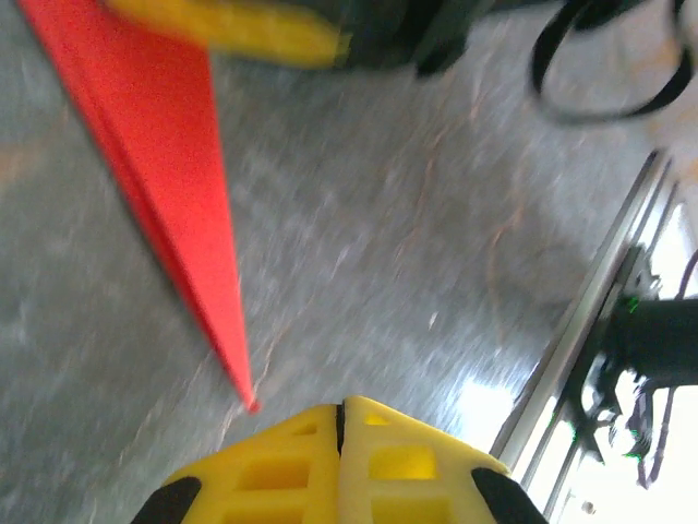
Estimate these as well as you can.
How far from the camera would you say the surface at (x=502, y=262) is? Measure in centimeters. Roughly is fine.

Approx. 23 cm

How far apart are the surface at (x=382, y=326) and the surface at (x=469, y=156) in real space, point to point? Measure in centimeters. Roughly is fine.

Approx. 11 cm

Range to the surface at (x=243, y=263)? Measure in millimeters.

Approx. 132 mm

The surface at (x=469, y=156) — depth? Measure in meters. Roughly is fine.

Approx. 0.22 m

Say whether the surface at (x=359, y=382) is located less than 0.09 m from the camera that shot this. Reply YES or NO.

NO

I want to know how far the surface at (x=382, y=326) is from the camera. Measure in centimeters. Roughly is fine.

Approx. 17 cm

